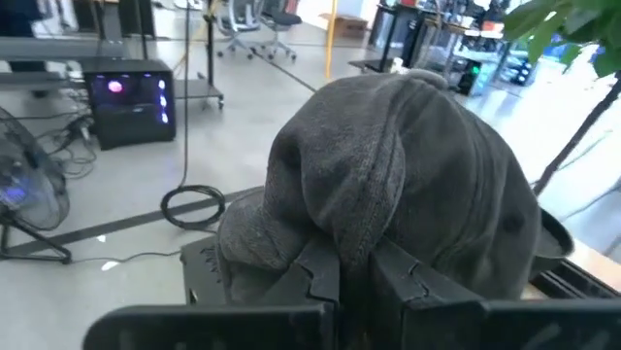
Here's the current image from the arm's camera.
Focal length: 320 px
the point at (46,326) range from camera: 103.3 centimetres
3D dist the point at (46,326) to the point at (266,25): 409.7 centimetres
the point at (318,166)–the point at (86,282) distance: 144.8 centimetres
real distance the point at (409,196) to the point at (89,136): 238.5 centimetres
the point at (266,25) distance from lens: 422.9 centimetres
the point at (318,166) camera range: 9.1 centimetres
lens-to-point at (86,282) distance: 118.3 centimetres
